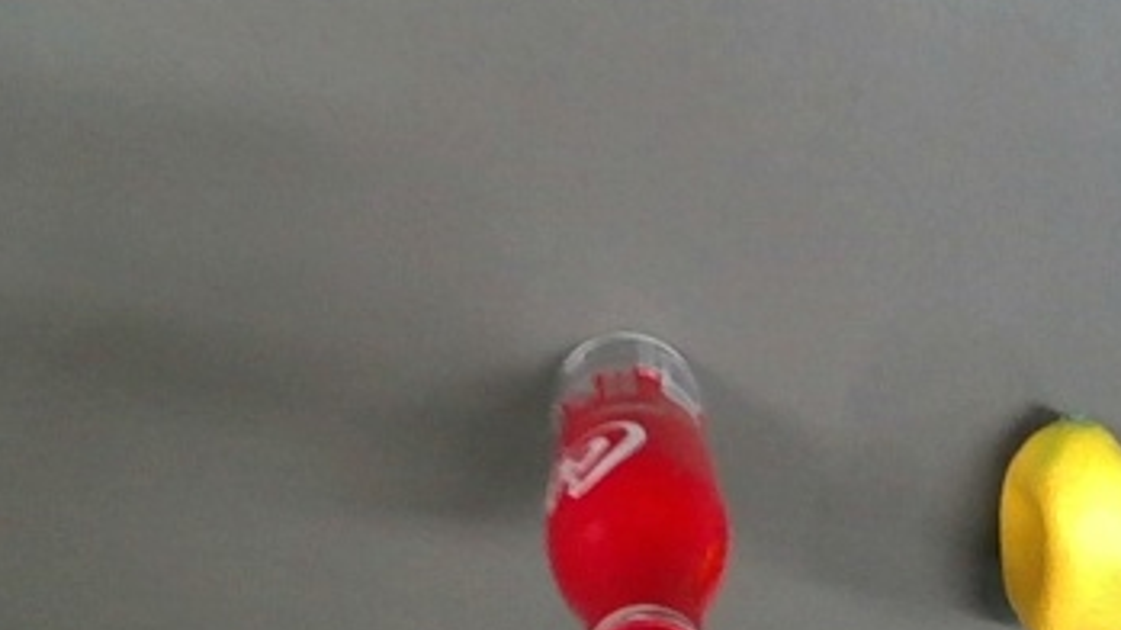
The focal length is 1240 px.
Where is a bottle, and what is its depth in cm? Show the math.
Pixel: (634, 506)
Endpoints: (547, 543), (727, 543)
Size in the image = 727 - 547 = 180 px
Actual size ≈ 4.8 cm
Distance from the camera = focal length * actual size / size in the image = 1240 * 4.8 / 180 = 33.1 cm
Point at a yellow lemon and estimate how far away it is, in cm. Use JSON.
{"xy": [1074, 496], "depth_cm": 41.3}
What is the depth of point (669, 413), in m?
0.38
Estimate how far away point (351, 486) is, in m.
0.46
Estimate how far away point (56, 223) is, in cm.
43.2
